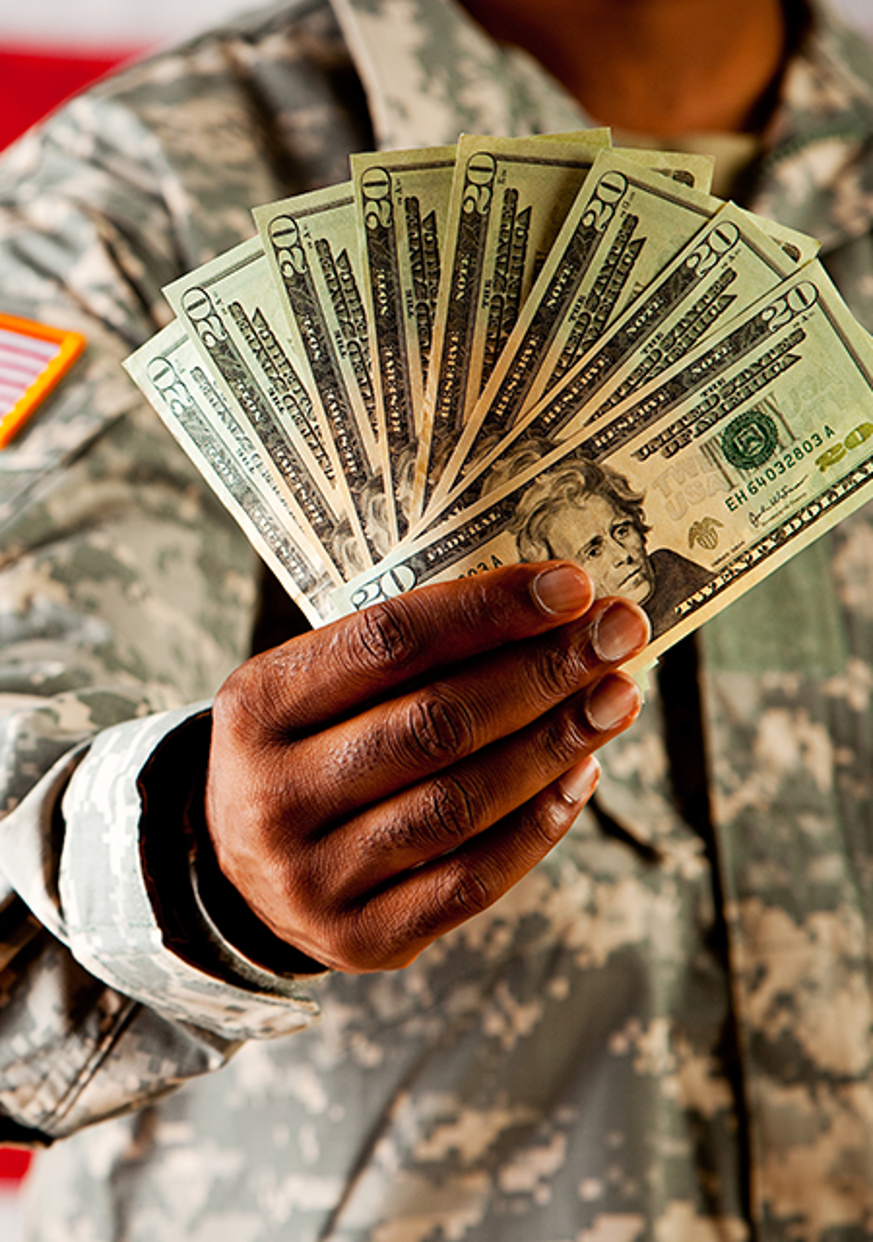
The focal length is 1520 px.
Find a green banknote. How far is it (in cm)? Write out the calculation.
Position in the image: (402, 297)
Endpoints: (394, 538), (402, 154)
Size in the image = √((402 - 394)² + (538 - 154)²) = 384 px
True size ≈ 10.1 cm
Depth = focal length × true size / size in the image = 1520 × 10.1 / 384 = 40.0 cm
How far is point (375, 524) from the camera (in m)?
0.402
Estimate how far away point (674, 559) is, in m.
0.402
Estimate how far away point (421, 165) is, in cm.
39.9
